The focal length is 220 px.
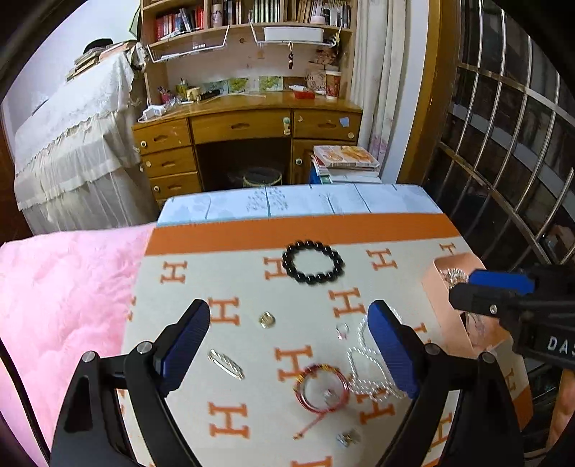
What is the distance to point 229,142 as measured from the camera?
114.0 cm

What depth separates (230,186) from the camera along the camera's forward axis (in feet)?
4.395

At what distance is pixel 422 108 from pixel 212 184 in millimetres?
1200

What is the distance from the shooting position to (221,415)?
0.192 metres

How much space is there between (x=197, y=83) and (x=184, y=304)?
1.513 m

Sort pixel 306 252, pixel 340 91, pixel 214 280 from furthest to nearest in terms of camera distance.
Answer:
pixel 340 91, pixel 306 252, pixel 214 280

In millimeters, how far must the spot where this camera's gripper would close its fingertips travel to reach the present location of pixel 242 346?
167

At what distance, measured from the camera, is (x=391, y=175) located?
40.73 inches

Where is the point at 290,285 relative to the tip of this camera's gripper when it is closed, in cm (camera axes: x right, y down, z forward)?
(0.7, 2.6, 18.9)

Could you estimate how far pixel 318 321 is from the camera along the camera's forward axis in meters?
0.281

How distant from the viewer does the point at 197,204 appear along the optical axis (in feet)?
1.483

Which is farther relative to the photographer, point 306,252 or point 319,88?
point 319,88

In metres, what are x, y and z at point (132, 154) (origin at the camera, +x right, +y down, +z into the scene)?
(-0.880, -0.510, 0.970)

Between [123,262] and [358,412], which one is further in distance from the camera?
[123,262]

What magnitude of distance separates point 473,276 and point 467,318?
0.228 metres

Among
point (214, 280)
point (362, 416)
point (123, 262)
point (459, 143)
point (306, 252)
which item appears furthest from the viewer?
point (459, 143)

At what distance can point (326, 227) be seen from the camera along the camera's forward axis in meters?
0.403

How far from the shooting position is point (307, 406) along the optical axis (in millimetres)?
204

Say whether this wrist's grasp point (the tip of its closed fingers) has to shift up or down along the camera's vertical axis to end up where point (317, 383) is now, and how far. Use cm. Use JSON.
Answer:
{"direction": "down", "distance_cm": 13.2}

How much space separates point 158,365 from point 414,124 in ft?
3.480

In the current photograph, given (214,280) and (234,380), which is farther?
(214,280)

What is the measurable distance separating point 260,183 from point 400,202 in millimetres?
945

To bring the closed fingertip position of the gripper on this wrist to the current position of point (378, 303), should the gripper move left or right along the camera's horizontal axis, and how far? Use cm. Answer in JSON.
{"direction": "right", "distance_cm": 4.9}

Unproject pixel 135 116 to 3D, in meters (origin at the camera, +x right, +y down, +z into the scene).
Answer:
(-0.872, -0.734, 0.898)

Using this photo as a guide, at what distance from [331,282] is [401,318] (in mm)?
120

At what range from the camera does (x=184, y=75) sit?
41.84 inches

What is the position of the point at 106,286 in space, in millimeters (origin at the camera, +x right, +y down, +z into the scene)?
(-479, 115, 436)
